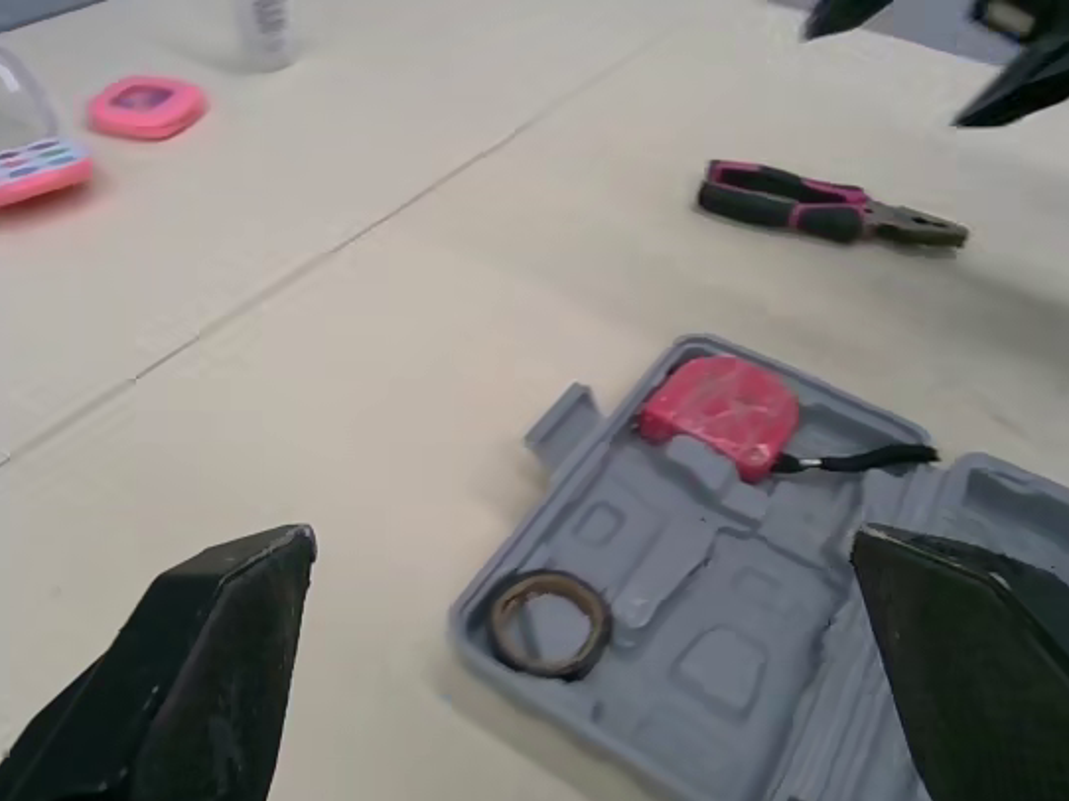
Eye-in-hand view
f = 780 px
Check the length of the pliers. roughly 153 millimeters
